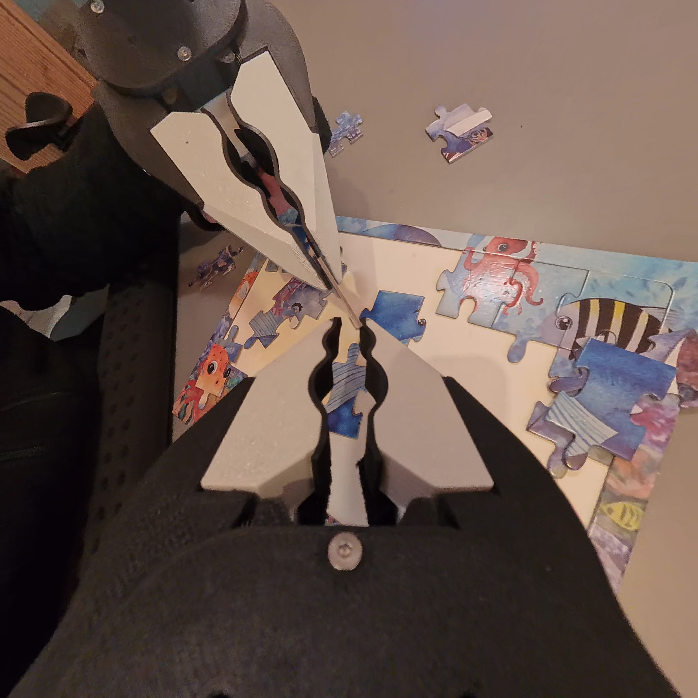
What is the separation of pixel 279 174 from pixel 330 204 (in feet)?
0.08

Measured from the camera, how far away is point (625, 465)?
13.1cm

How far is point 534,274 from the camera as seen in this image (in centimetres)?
17.1

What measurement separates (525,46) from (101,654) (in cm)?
36.9

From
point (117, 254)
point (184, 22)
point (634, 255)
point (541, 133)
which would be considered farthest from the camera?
point (117, 254)

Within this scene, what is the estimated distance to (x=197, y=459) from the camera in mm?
68

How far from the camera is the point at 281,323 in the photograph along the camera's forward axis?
243 millimetres

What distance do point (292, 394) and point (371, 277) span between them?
15.1cm

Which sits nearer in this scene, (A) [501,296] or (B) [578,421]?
(B) [578,421]

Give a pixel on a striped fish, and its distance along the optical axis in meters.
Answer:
[612, 321], 0.149 meters

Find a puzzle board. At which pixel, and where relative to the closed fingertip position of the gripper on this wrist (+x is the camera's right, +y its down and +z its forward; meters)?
[472,358], offset (0.072, 0.021, 0.019)

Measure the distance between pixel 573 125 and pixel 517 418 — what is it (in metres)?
0.19

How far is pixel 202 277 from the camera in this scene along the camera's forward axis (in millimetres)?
308

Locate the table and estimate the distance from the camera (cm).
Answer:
(461,132), 22.5 cm

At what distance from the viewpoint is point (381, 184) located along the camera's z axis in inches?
9.56

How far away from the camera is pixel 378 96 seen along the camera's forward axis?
278mm

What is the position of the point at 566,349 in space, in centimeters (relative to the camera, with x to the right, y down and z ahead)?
(11.4, 0.0, 15.4)

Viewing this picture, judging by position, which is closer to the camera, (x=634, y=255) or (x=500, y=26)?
(x=634, y=255)

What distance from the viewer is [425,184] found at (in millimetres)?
225

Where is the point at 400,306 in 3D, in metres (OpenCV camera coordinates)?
(0.035, -0.029, 0.202)
